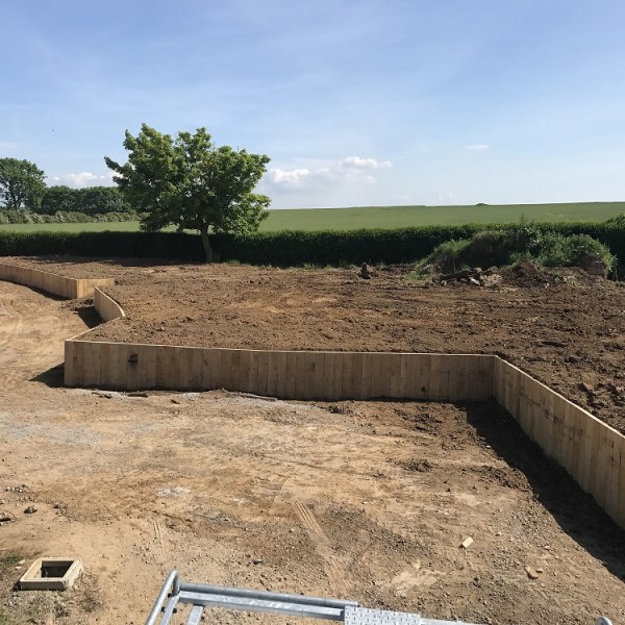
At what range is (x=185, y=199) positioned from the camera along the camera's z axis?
26.5 metres

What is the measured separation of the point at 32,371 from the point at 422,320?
27.2 feet

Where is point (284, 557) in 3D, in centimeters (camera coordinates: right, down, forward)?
(-25, 220, 515)

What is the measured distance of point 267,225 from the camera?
42281 millimetres

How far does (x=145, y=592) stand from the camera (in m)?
4.66

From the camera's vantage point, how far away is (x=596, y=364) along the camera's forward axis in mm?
8891

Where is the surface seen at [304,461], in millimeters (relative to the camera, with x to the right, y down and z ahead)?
(-100, 1907, 7344)

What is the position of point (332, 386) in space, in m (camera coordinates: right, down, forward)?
(0.35, 1.27, 9.79)

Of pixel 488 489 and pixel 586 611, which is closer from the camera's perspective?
pixel 586 611

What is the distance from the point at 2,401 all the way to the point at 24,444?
2.40 m

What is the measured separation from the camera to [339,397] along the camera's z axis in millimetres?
9789

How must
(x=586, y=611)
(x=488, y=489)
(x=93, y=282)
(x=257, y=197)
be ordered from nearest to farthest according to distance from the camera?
(x=586, y=611)
(x=488, y=489)
(x=93, y=282)
(x=257, y=197)

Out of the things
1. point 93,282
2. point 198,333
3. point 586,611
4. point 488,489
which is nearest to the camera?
point 586,611

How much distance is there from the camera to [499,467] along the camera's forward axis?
7.14m

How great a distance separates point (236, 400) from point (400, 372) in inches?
109

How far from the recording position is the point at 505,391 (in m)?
8.95

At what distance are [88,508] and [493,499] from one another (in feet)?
14.3

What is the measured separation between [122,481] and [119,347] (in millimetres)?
4236

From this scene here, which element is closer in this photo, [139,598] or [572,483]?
[139,598]

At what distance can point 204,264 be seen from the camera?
27172mm

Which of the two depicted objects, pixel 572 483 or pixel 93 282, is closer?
pixel 572 483

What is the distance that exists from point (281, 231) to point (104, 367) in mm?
18145

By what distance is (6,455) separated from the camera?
7.51 m
